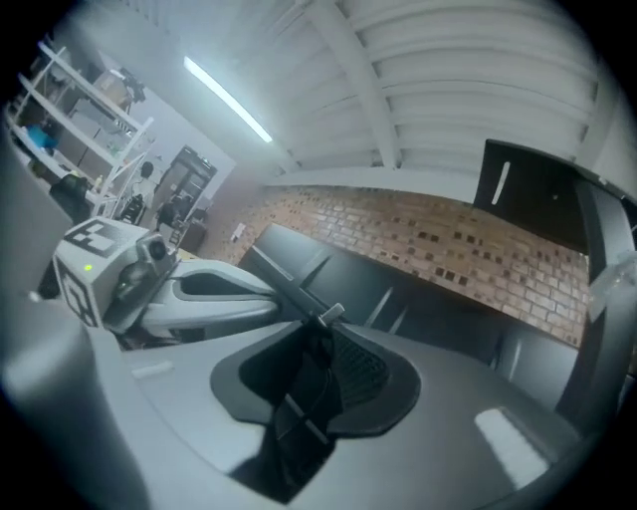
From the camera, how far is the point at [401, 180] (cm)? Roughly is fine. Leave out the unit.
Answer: 101
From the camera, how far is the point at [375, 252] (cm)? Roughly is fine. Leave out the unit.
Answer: 88
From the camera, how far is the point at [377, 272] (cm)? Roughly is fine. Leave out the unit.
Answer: 22
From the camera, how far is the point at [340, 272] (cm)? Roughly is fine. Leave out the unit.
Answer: 25
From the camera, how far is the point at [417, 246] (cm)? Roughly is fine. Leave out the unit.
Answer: 76
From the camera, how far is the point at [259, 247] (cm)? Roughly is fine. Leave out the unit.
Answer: 42
